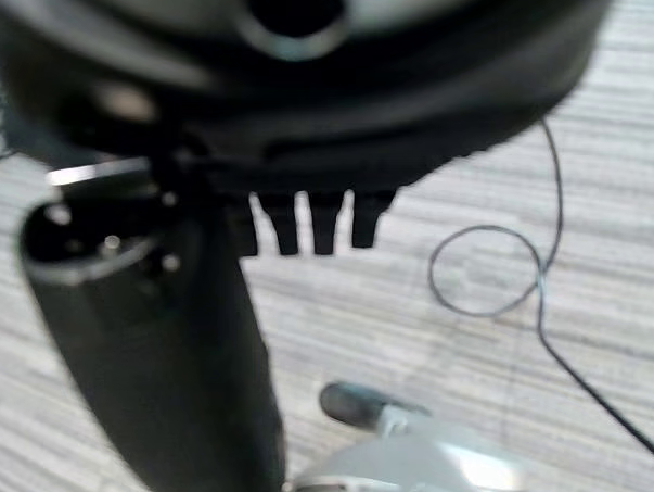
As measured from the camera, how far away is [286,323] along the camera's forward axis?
654 mm

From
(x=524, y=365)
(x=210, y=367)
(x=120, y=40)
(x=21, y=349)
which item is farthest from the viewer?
(x=21, y=349)

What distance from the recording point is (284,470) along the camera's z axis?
0.360 feet

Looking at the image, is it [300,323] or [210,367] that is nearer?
[210,367]

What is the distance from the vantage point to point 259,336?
85 mm

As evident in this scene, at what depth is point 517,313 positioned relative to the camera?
0.580 meters

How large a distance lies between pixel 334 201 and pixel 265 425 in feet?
0.250

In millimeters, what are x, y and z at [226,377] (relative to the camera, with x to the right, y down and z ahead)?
(-23, 30, 73)

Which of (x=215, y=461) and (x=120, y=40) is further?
(x=215, y=461)

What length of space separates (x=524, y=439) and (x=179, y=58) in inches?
26.80

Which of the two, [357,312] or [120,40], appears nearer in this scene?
[120,40]

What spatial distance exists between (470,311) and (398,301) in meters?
0.128

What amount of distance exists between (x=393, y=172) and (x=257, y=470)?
0.090 meters

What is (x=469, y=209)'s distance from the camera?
2.126ft

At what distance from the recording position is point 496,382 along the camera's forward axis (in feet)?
1.818

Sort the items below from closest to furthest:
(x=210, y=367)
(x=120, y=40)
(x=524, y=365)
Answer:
(x=120, y=40) < (x=210, y=367) < (x=524, y=365)

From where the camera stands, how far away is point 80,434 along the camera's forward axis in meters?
0.677

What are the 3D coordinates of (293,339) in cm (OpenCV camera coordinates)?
(-6.7, 18.7, 64.3)

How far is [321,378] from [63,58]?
2.090ft

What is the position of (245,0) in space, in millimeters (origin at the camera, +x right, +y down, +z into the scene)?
(-10, -31, 42)

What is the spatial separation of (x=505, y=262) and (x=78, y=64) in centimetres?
67.5

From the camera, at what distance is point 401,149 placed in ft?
0.199

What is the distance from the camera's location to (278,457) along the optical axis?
100mm
